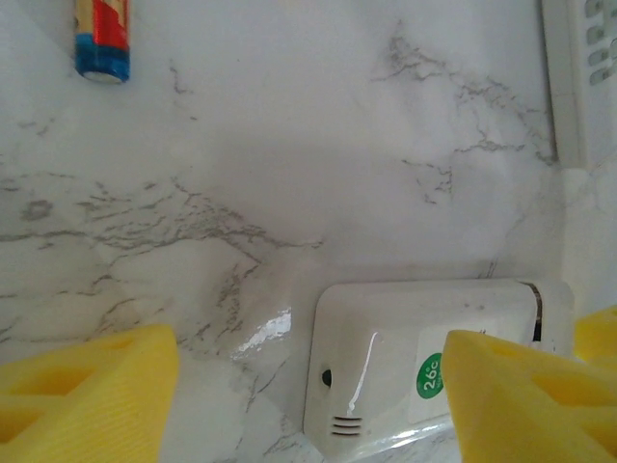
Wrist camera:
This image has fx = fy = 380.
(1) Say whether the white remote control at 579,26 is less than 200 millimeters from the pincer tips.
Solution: Yes.
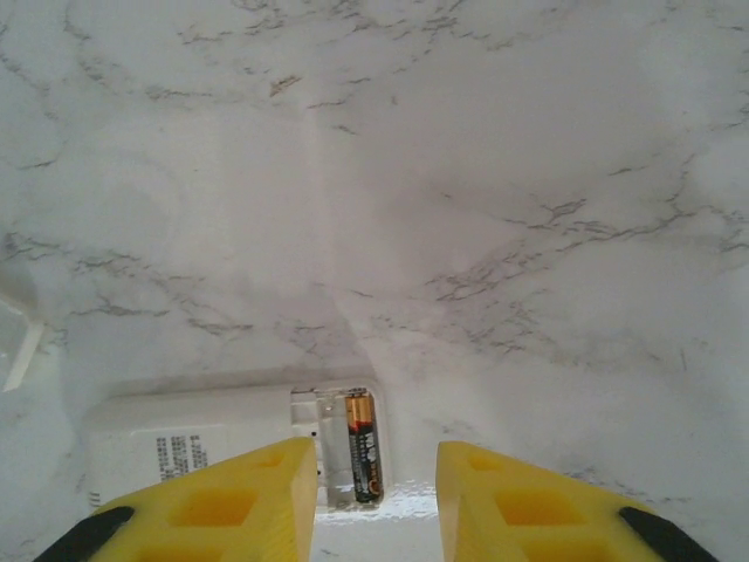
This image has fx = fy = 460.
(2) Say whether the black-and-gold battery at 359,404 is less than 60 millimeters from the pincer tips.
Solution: No.
